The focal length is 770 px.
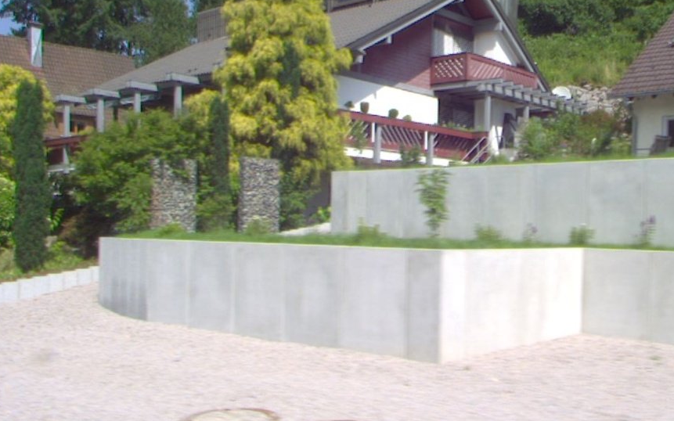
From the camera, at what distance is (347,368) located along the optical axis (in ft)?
26.4

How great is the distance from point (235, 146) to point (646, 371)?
1358 cm

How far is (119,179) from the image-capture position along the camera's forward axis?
51.2ft

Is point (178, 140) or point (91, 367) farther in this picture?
point (178, 140)

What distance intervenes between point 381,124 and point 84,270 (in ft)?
35.1

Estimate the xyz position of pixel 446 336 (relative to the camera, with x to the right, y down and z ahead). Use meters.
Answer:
(1.19, 1.30, 8.13)

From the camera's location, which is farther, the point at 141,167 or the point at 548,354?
the point at 141,167

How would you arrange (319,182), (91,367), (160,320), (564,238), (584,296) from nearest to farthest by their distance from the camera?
(91,367)
(584,296)
(160,320)
(564,238)
(319,182)

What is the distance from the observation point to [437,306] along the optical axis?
8.16 m

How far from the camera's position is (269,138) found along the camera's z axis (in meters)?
20.2

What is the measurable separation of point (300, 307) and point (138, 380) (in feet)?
8.16

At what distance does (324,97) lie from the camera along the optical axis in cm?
1996

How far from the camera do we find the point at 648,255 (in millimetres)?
9836

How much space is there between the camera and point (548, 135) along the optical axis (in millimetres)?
24165

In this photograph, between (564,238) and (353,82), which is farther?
(353,82)

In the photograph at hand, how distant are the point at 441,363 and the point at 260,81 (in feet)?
41.6

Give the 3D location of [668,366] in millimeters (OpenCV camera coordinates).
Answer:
(3733, 1689, 8245)

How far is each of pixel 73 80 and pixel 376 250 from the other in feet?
143

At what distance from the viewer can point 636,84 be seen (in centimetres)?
2139

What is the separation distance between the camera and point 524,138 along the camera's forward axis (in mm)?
24035

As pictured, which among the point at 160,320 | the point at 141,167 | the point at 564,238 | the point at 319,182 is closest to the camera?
the point at 160,320

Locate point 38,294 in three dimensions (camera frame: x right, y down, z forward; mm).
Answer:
(-5050, 1405, 13843)

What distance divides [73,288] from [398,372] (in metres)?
8.18
